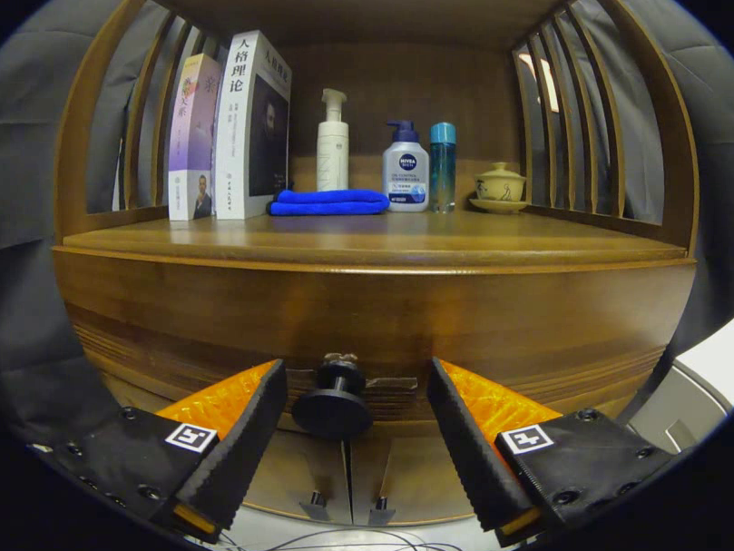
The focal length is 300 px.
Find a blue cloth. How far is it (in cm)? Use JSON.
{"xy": [327, 202], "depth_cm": 34.1}
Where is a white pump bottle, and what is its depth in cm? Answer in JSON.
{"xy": [332, 128], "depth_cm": 37.8}
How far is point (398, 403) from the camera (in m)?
0.148
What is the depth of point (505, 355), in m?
0.141
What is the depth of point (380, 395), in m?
0.148
